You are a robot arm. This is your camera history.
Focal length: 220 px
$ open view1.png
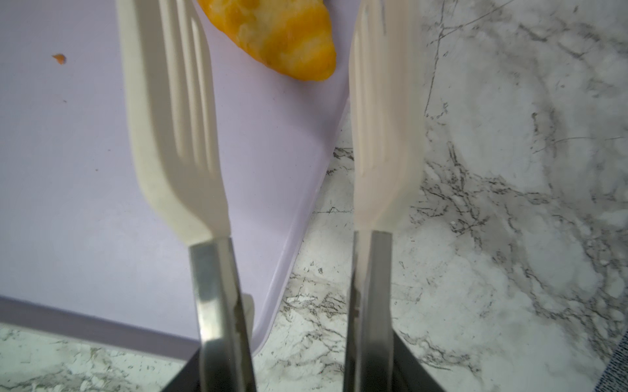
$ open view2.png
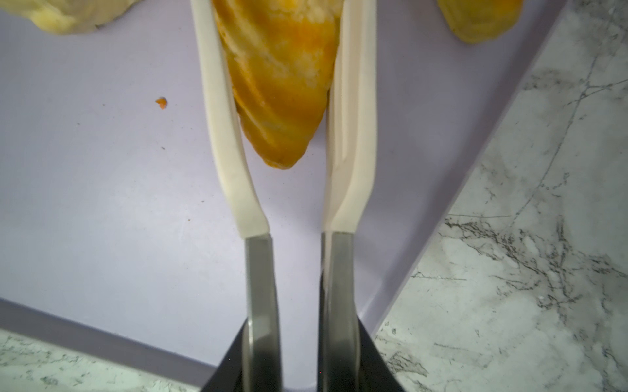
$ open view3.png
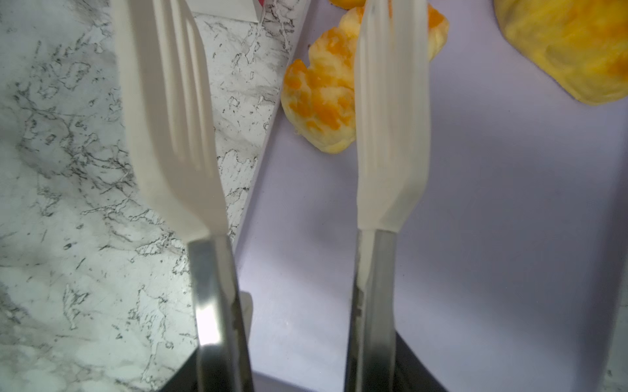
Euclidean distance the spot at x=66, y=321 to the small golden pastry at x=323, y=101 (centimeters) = 24.0
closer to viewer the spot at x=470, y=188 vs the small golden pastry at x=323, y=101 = small golden pastry at x=323, y=101
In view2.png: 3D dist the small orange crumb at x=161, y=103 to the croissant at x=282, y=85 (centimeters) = 8.0
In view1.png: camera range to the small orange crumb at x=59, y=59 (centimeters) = 13.4
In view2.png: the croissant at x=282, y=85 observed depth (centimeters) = 8.4
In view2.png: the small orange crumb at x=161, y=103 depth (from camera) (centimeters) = 12.1
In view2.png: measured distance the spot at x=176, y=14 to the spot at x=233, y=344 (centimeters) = 14.4
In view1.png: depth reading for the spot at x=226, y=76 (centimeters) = 14.8
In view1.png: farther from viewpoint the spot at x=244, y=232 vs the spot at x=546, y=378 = spot at x=546, y=378
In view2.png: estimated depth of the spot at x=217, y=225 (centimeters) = 13.9
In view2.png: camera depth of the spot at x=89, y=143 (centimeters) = 12.3
